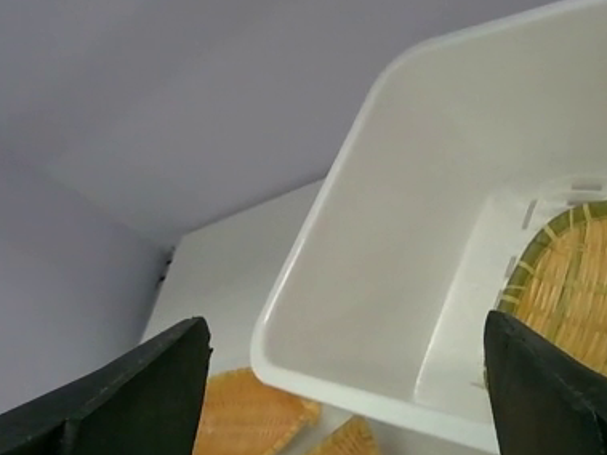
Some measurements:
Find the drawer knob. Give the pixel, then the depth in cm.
No drawer knob in view.

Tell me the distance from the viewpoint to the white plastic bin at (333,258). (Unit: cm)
45.3

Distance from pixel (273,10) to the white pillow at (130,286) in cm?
Not in this picture.

